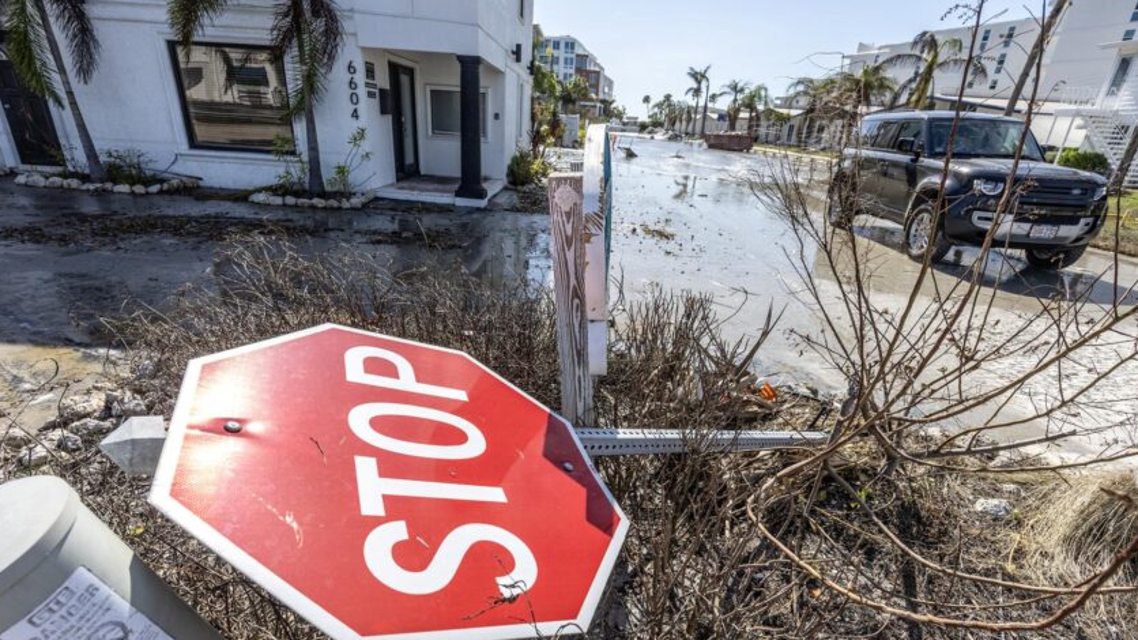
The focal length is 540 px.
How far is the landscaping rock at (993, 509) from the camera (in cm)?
291.2
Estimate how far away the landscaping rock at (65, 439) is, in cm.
294.6
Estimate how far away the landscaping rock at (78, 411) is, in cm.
330.0
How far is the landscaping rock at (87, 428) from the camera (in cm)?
311.1
